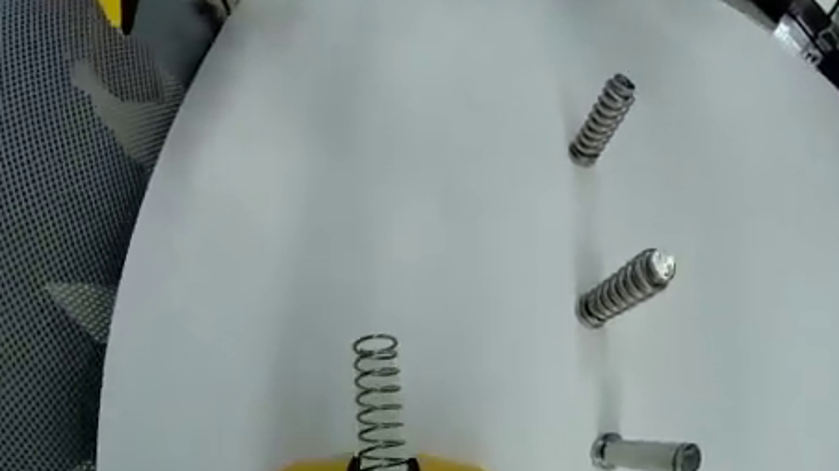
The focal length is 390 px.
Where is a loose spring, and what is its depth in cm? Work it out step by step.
Pixel: (377, 403)
Opposite edges: (356, 412), (400, 409)
Size in pixels = sqrt((400 - 356)**2 + (412 - 409)**2) = 44 px
Actual size ~ 1.8 cm
Distance from the camera = focal length * actual size / size in pixels = 390 * 1.8 / 44 = 16.0 cm
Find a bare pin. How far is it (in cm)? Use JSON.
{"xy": [646, 457], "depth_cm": 10.5}
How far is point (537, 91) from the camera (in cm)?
20.3
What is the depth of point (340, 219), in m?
0.181
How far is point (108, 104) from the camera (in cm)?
18.5
